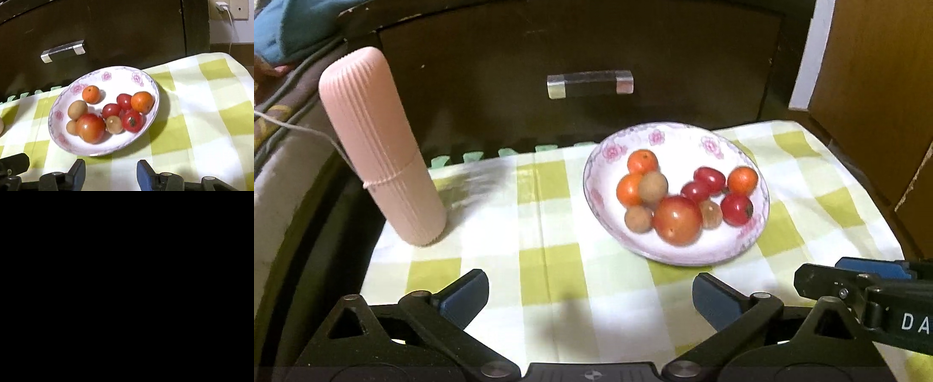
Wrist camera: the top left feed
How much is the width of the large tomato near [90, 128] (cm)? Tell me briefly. For the large tomato near [90, 128], the width is 4.5 cm.
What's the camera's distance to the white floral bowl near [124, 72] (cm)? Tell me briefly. The camera sees the white floral bowl near [124, 72] at a depth of 35.8 cm.
